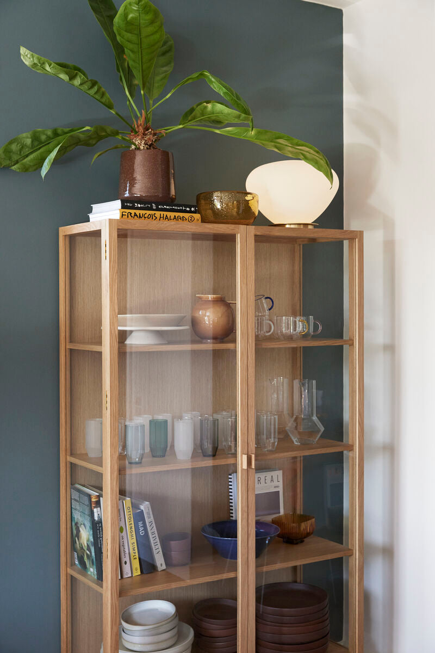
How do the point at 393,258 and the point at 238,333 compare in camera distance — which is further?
the point at 393,258

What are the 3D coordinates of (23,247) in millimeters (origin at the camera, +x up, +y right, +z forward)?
(255, -627, 2154)

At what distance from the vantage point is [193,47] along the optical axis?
8.05 feet

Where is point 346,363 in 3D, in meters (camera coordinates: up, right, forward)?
(-0.13, 0.45, 2.36)

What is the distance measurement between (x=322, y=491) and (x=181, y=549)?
1.79 feet

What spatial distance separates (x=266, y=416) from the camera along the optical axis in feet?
7.23

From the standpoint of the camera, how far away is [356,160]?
2729 millimetres

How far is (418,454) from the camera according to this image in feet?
7.99

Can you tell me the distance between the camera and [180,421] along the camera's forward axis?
2.09m

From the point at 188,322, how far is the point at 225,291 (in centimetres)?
16

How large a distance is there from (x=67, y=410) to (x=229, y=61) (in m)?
1.43

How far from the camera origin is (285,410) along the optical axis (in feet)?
7.41

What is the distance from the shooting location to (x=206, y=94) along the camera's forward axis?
2.49 meters

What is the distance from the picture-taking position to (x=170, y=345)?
6.73 feet

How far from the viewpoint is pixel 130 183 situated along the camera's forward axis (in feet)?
6.85

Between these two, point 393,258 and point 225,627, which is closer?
point 225,627

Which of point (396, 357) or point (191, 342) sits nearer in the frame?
point (191, 342)

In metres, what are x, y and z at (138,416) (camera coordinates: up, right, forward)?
(-0.27, -0.24, 1.99)

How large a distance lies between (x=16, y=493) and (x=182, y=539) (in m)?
0.56

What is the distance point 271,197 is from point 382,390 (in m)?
0.88

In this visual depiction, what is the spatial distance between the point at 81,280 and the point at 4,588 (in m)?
1.01
